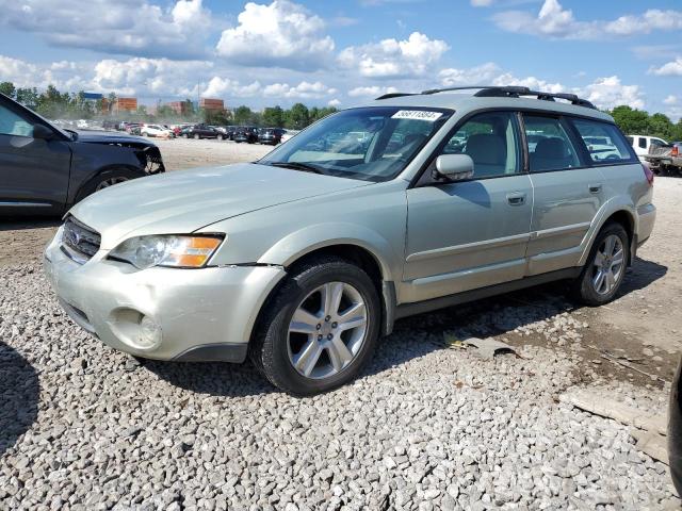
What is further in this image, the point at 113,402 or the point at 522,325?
the point at 522,325

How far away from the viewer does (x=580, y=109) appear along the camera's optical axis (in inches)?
205

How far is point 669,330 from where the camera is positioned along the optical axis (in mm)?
4887

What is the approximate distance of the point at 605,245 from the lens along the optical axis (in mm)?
5234

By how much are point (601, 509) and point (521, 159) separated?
2588mm

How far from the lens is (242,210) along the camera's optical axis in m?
3.13

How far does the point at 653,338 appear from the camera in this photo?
4707 millimetres

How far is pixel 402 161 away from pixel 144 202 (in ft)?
5.22

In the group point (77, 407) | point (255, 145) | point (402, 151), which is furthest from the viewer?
point (255, 145)

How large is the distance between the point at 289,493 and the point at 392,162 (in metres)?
2.13

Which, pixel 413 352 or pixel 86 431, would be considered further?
pixel 413 352

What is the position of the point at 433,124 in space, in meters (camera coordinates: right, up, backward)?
(0.61, 0.88, -3.97)

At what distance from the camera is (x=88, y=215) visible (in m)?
3.43

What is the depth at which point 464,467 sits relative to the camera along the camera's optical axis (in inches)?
110

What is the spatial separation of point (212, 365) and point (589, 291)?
132 inches

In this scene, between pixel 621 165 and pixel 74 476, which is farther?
pixel 621 165

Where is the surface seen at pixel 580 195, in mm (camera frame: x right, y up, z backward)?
(1896, 477, -4723)

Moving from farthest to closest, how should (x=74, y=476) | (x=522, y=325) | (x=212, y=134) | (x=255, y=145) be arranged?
(x=212, y=134) > (x=255, y=145) > (x=522, y=325) > (x=74, y=476)

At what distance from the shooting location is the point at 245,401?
10.8ft

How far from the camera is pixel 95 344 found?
3.83 m

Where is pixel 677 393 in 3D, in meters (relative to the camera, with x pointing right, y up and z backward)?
(1.22, -0.50, -2.17)

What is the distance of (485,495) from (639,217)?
12.4 ft

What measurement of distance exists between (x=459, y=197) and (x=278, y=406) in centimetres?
174
